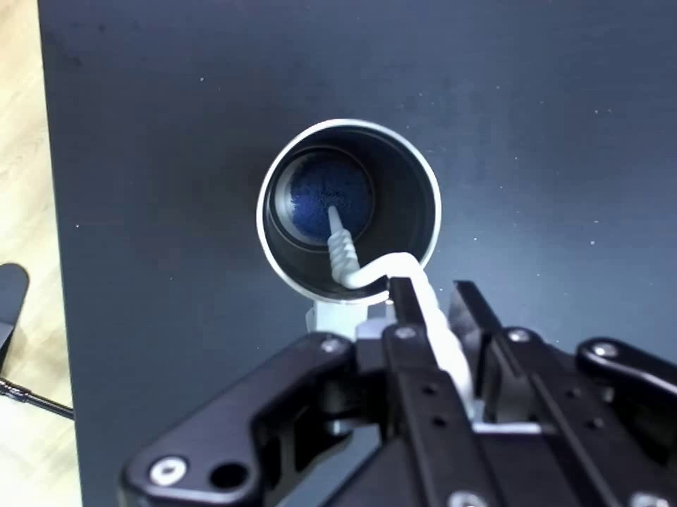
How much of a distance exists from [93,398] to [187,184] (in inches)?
8.44

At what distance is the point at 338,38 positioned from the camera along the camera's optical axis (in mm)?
442

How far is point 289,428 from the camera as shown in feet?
0.333

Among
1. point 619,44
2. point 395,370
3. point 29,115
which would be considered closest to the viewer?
point 395,370

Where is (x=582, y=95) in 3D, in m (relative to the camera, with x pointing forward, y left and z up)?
(0.467, -0.219, 0.143)

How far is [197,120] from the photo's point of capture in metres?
0.443

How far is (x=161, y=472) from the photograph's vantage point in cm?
8.2

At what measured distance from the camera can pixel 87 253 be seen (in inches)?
17.82

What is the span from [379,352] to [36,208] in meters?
1.222

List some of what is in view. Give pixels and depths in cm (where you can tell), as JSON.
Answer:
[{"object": "black table", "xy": [169, 394], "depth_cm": 47.6}, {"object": "thermos", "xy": [410, 190]}, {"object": "white twisted brush", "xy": [345, 256]}]

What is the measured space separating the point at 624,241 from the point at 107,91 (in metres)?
0.484

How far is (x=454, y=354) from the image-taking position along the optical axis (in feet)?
0.436

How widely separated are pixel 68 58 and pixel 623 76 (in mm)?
481

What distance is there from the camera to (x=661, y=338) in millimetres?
508

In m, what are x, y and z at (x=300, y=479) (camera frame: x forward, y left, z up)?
(0.107, 0.008, -0.047)

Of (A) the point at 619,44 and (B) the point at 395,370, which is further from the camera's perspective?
(A) the point at 619,44

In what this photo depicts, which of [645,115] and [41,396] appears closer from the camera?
[645,115]

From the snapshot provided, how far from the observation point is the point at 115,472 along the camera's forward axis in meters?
0.483
